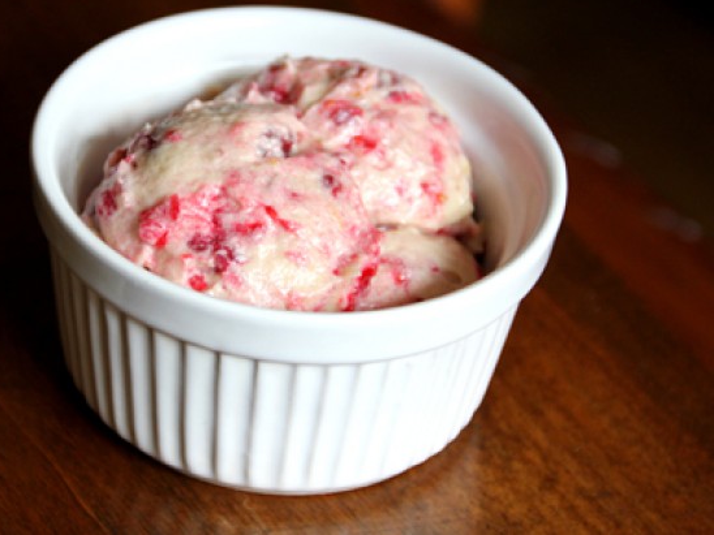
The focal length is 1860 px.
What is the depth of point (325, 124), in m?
0.337
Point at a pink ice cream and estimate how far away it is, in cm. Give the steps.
Position in the image: (299, 192)
Endpoints: (91, 195), (467, 192)
Size in the image = √((467 − 91)² + (195 − 192)²) = 376 px
Physical size ≈ 6.5 cm
Distance from the camera = focal length × physical size ÷ size in the image = 1860 × 6.5 ÷ 376 = 32.2 cm
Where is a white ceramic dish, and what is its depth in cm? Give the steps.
Position in the image: (258, 354)
Endpoints: (35, 194), (504, 339)
Size in the image = √((504 − 35)² + (339 − 194)²) = 491 px
Physical size ≈ 8.4 cm
Distance from the camera = focal length × physical size ÷ size in the image = 1860 × 8.4 ÷ 491 = 31.8 cm
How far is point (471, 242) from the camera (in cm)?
34.5
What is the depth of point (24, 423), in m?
0.340
